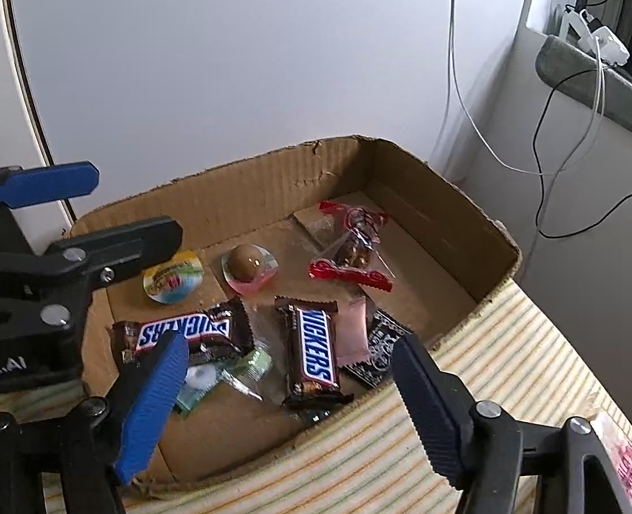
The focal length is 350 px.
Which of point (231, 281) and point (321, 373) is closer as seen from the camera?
point (321, 373)

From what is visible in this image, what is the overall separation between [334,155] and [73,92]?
205 mm

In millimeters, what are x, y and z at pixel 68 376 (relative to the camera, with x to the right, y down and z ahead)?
(-60, 30, 66)

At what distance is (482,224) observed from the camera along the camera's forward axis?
0.230 metres

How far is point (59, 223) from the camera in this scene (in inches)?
8.04

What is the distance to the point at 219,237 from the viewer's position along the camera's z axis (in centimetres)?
25.7

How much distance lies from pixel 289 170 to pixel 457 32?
0.290 m

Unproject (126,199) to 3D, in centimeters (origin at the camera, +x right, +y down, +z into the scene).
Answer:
(-12.0, -3.6, 19.6)

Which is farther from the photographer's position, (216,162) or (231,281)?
(216,162)

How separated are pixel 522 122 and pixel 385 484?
548 millimetres

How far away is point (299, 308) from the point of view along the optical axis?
8.32 inches

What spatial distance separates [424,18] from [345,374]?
0.345 meters

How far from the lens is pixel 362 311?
0.718ft

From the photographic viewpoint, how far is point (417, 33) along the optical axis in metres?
0.303

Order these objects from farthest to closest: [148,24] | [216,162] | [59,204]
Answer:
1. [216,162]
2. [59,204]
3. [148,24]

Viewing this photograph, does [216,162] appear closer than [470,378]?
No

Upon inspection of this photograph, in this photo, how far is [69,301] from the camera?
0.072 metres

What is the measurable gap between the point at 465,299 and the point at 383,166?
0.132m

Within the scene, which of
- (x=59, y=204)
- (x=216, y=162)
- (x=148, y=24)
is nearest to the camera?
(x=148, y=24)

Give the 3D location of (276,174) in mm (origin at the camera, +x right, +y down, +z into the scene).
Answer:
(-29, -62, 258)

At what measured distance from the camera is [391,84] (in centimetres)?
33.5

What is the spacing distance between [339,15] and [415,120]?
0.644ft

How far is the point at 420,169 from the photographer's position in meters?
0.263
